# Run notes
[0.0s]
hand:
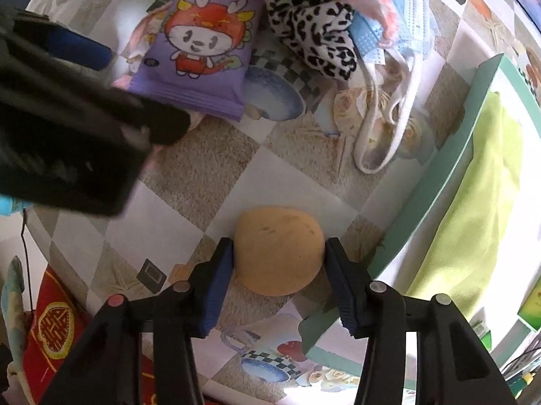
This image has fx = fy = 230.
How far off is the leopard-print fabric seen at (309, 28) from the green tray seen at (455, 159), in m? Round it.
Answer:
0.09 metres
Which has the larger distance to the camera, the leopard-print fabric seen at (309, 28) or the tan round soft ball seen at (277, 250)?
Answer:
the tan round soft ball
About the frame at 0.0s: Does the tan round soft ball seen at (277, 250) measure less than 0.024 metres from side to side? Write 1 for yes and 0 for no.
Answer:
0
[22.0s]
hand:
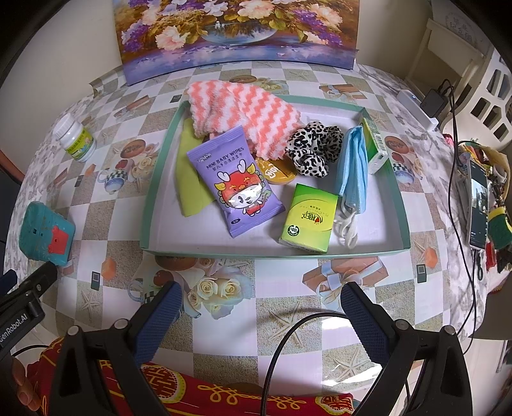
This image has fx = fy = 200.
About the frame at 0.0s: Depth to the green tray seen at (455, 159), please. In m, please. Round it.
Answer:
0.09 metres
